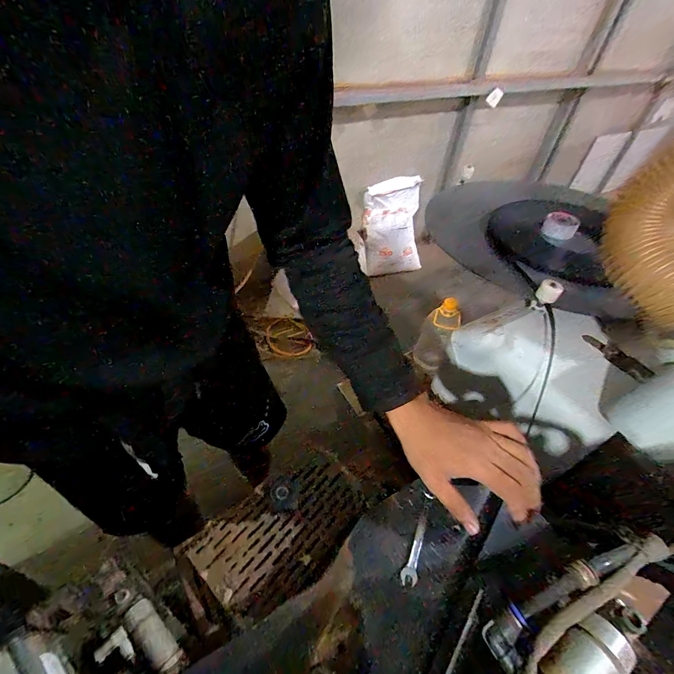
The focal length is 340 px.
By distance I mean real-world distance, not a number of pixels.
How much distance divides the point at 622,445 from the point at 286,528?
524mm

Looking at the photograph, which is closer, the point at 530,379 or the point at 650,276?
the point at 650,276

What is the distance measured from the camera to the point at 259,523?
459mm

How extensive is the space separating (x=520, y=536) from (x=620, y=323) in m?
0.503

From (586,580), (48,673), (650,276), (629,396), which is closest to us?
(586,580)

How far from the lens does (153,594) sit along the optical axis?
1.260 feet

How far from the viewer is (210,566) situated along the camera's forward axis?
1.367ft

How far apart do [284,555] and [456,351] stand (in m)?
0.571

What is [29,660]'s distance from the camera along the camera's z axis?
274mm

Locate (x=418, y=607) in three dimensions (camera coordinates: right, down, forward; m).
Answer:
(0.086, 0.287, 0.355)

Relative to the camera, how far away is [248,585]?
404 millimetres

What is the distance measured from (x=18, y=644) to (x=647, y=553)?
511 mm

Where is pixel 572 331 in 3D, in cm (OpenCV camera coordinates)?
(54.9, -1.3, 78.1)

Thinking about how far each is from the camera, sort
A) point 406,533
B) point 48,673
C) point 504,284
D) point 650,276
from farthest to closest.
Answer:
point 504,284 > point 650,276 > point 406,533 > point 48,673

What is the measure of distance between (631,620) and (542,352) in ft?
1.766

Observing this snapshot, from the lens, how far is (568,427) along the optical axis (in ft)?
1.978

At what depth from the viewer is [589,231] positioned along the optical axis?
0.873 m

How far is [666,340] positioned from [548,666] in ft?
1.639

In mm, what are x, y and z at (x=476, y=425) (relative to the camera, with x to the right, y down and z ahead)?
(161, 102, 388)

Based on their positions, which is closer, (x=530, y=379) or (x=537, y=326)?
(x=530, y=379)

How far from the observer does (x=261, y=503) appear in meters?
0.477

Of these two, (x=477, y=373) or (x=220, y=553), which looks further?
(x=477, y=373)

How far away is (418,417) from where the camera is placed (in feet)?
1.322
